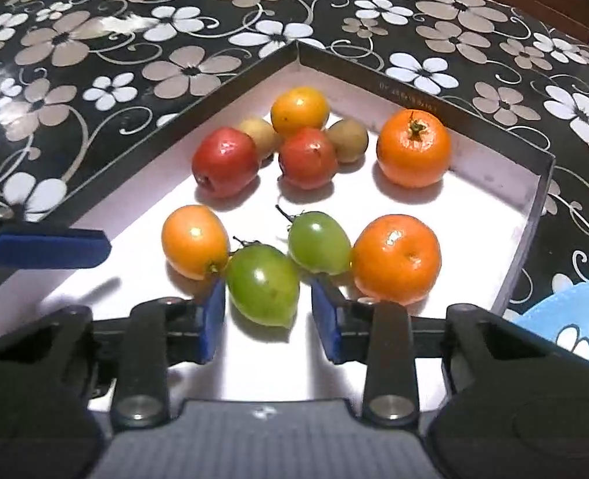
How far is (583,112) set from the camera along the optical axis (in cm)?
29.4

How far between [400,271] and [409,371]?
0.334 ft

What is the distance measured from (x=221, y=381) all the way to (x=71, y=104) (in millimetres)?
232

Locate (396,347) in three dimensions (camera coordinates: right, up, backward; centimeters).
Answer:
(2.0, -2.2, -8.2)

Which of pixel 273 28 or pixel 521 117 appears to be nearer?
pixel 521 117

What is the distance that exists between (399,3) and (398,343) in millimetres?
407

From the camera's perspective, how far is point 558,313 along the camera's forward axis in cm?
16.6

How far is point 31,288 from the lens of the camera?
184mm

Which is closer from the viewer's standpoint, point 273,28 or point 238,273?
point 238,273

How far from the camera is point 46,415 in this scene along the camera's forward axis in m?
0.051

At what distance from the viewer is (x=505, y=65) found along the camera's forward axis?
32.8 centimetres

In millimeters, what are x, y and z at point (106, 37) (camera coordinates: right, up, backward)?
(-170, 179, -332)

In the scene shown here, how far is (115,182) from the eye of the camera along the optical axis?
19.5cm

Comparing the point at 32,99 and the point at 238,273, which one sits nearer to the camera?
the point at 238,273

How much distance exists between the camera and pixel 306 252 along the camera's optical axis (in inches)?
7.46

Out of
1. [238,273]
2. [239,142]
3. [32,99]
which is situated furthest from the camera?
[32,99]

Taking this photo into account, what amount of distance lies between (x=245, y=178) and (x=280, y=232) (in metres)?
0.033

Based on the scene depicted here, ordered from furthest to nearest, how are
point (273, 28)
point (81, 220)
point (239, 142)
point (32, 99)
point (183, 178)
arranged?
point (273, 28)
point (32, 99)
point (183, 178)
point (239, 142)
point (81, 220)

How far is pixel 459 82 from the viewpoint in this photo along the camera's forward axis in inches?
12.05

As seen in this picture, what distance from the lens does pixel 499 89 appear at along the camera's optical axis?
0.306 meters

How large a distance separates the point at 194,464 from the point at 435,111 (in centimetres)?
22.2

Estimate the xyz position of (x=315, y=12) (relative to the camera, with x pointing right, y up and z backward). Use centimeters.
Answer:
(2.2, 20.9, -36.1)

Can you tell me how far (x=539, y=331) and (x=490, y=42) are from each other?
0.300m
